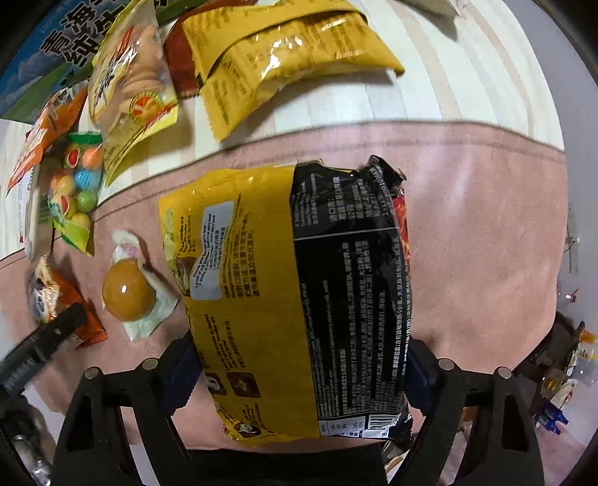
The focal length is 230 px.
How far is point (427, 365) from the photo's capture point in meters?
0.056

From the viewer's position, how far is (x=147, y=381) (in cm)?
4.7

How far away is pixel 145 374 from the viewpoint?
5.0 cm
